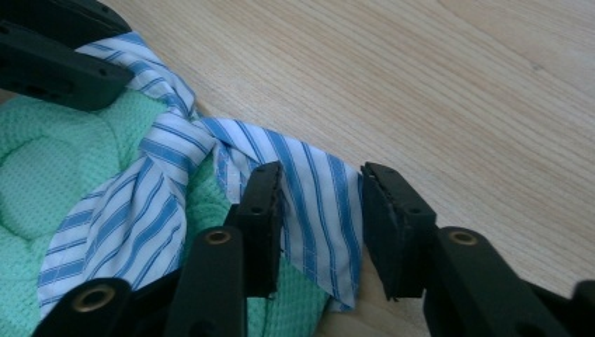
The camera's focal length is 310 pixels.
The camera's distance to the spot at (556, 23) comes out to 12.2 cm.
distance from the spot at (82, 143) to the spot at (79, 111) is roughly 1.5 cm
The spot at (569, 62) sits 11.8 cm from the camera.
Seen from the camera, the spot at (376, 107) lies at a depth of 12.1 cm.
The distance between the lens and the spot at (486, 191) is 10.9 cm.
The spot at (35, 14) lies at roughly 11.4 cm from the camera.
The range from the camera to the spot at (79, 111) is 12.9 cm.
